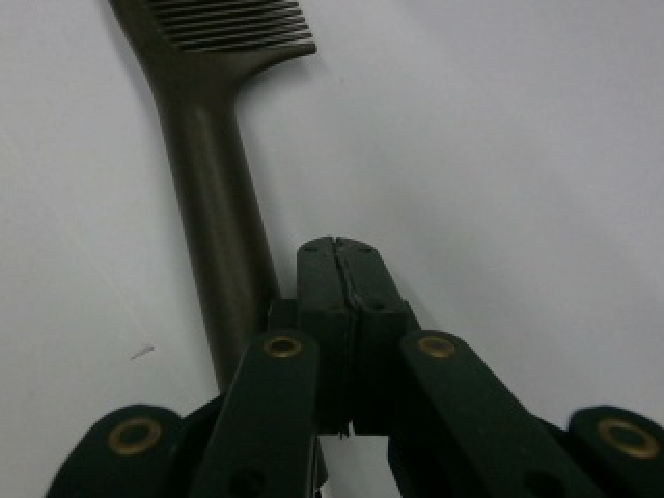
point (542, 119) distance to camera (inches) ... 5.3
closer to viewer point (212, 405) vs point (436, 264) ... point (212, 405)
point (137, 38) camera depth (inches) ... 4.4
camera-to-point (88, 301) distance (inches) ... 4.2
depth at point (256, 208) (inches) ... 4.0
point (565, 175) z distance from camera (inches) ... 5.2
